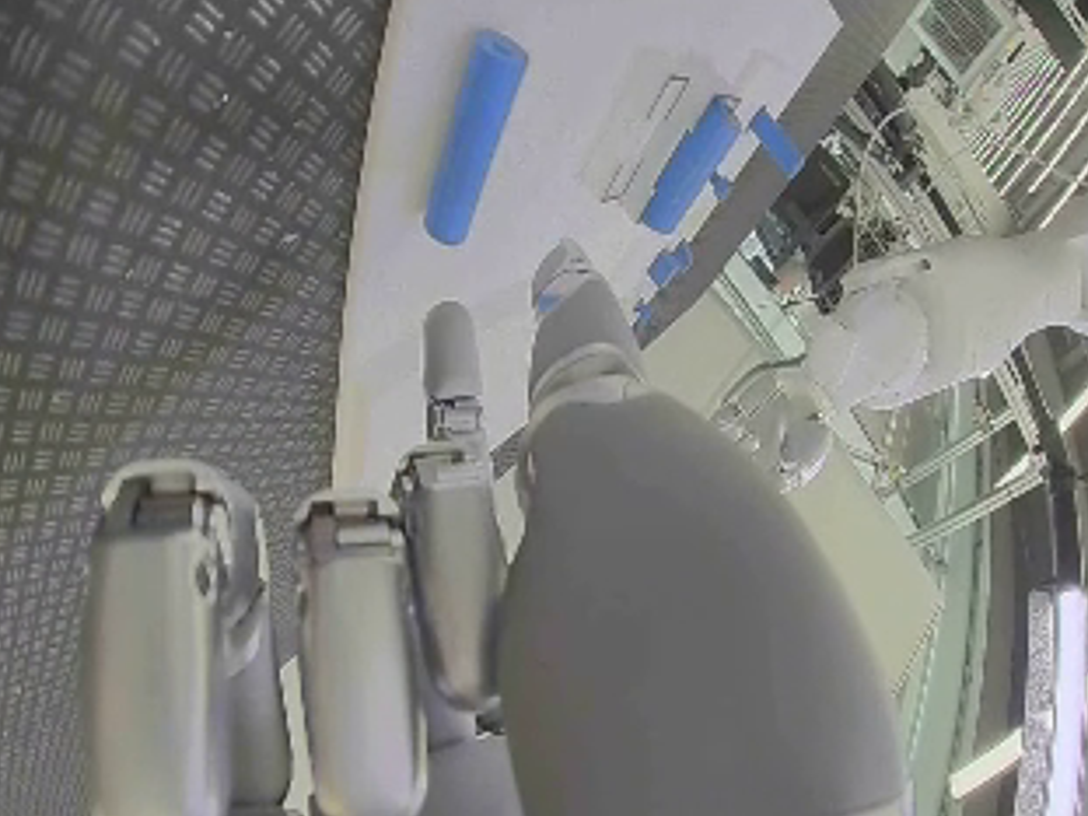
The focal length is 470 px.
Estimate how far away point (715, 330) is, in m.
1.369
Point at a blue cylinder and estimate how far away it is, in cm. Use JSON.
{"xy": [495, 68], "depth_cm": 9.9}
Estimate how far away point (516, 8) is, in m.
0.106
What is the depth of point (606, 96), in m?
0.162
